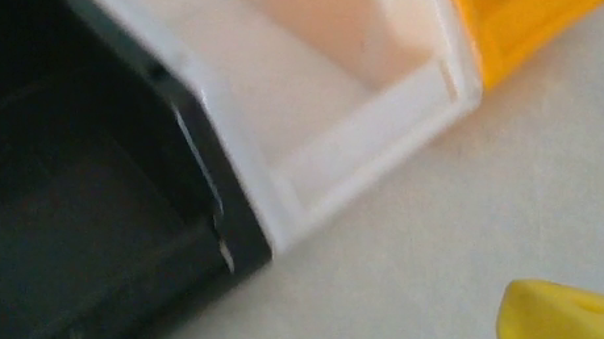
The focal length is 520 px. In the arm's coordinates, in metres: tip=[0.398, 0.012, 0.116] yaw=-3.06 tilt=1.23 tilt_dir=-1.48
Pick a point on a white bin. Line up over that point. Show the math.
White bin: at (312, 28)
Where the gripper would land: below the picture
Gap right in the picture ≈ 0.040 m
Gap up in the picture ≈ 0.195 m
Picture right, in the arm's axes = (cos(yaw), sin(yaw)) = (cos(-3.06), sin(-3.06)) = (-0.997, -0.082)
Picture up, in the arm's axes = (-sin(yaw), cos(yaw)) = (0.082, -0.997)
Move = gap right × picture right + gap up × picture up = 0.040 × (-0.997, -0.082) + 0.195 × (0.082, -0.997) = (-0.024, -0.198) m
New position = tip + move = (0.398, 0.012) + (-0.024, -0.198) = (0.374, -0.186) m
Length of the move = √((-0.024)² + (-0.198)²) = 0.199 m
Lined up to begin with (within 0.02 m)? 0.199 ≥ 0.02, so no
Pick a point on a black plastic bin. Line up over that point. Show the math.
Black plastic bin: at (17, 154)
Where the gripper would land: below the picture
Gap right in the picture ≈ -0.110 m
Gap up in the picture ≈ 0.122 m
Picture right, in the arm's axes = (cos(yaw), sin(yaw)) = (cos(-3.06), sin(-3.06)) = (-0.997, -0.082)
Picture up, in the arm's axes = (-sin(yaw), cos(yaw)) = (0.082, -0.997)
Move = gap right × picture right + gap up × picture up = -0.110 × (-0.997, -0.082) + 0.122 × (0.082, -0.997) = (0.120, -0.113) m
New position = tip + move = (0.398, 0.012) + (0.120, -0.113) = (0.518, -0.101) m
Length of the move = √(0.120² + (-0.113)²) = 0.165 m
Lined up to begin with (within 0.02 m)? 0.165 ≥ 0.02, so no
